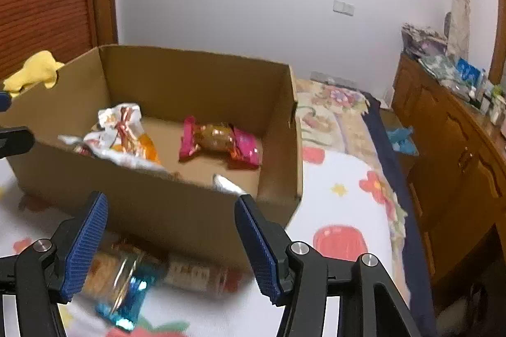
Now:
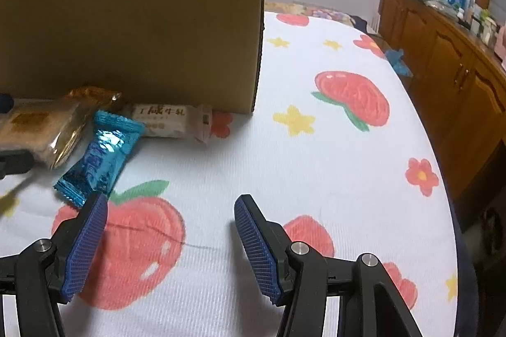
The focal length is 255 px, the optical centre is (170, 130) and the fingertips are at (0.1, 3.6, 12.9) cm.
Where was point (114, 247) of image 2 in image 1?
out of view
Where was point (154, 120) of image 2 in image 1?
[185, 278]
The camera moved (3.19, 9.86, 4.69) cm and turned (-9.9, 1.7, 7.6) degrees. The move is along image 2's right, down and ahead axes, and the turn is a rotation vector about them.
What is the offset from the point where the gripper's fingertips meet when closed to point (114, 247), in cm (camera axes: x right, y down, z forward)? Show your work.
Match in image 1: out of view, so can't triangulate
Depth by eye ~ 12.3 cm
Right of the camera ~ -3.0 cm
Down from the camera ~ 6.2 cm
Offset = (right, down, depth) - fingertips = (-3.0, 6.2, 12.3) - (0.1, 3.6, 12.9) = (-3.1, 2.6, -0.6) cm
Between the fingers? no
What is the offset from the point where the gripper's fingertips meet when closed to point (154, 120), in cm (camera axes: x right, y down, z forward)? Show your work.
Match in image 1: (185, 278)
Lens distortion: too large to triangulate
Depth by eye ~ 16.7 cm
Right of the camera = (x - centre x) * depth / focal length = (154 - 170) * 16.7 / 255 = -1.0 cm
Down from the camera = (y - centre y) * depth / focal length = (120 - 130) * 16.7 / 255 = -0.7 cm
Offset = (right, down, depth) - fingertips = (-1.0, -0.7, 16.7) - (0.1, 3.6, 12.9) = (-1.1, -4.3, 3.8) cm
Between the fingers? no
